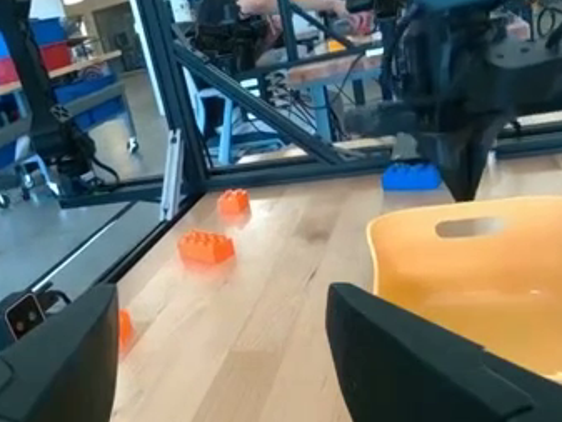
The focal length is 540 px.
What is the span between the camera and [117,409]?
0.395 metres

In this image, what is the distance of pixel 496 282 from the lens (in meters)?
0.430

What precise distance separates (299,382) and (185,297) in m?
0.192

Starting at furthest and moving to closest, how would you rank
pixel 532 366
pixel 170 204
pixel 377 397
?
pixel 170 204, pixel 532 366, pixel 377 397

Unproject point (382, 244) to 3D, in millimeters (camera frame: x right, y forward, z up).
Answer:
(74, 425, -25)

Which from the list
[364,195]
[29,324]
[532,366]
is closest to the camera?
[532,366]

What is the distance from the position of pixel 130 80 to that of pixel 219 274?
15.471ft

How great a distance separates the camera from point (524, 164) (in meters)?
0.715

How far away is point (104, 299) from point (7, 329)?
1.464 feet

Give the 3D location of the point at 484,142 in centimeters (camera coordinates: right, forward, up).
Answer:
(16.3, 47.9, 5.6)

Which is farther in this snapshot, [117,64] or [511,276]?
[117,64]

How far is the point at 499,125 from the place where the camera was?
475 millimetres

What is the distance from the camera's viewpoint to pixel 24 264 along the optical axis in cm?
335.3

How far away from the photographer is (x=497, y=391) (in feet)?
0.225

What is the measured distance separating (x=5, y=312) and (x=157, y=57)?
0.483 m

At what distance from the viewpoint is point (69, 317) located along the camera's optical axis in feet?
0.263

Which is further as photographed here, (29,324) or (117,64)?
(117,64)

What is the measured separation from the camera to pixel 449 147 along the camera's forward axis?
46.7 centimetres

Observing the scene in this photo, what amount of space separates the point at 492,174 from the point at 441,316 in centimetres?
32.8

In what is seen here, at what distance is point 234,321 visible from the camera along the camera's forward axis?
0.486 meters

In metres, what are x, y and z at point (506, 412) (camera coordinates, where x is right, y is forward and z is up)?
(0.025, 0.065, -0.023)

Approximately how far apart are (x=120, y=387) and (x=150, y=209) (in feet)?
1.534

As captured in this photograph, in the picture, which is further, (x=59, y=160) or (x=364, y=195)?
(x=59, y=160)
